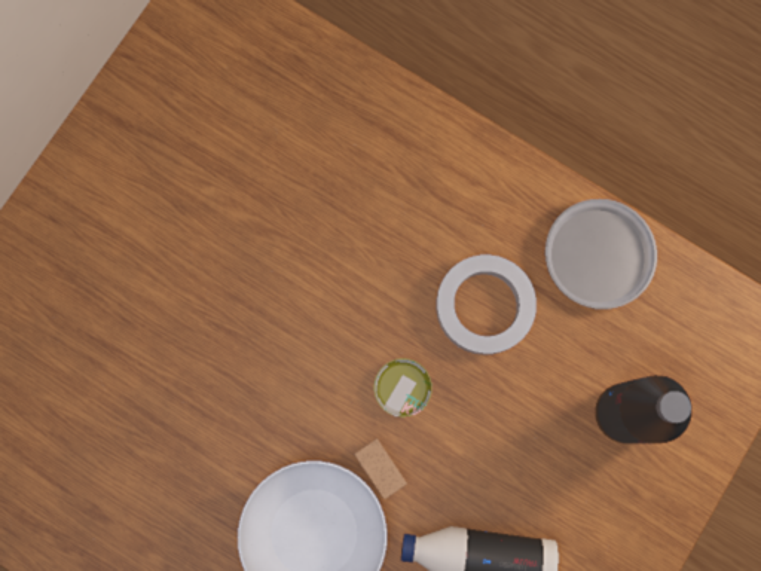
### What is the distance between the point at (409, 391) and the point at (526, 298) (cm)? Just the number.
17.2

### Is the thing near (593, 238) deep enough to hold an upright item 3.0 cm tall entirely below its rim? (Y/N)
N

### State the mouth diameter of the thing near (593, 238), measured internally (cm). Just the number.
12.4

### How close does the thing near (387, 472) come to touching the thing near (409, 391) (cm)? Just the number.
3.1

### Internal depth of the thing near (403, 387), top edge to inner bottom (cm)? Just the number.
0.9

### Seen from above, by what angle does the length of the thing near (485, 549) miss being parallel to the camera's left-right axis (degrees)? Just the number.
8

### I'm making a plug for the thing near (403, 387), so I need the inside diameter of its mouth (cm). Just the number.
6.4

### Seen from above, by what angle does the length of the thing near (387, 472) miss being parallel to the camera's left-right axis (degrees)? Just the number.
56

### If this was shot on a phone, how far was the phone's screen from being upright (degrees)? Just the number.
81

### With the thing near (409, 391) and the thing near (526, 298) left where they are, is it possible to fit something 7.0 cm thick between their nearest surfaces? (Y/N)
N

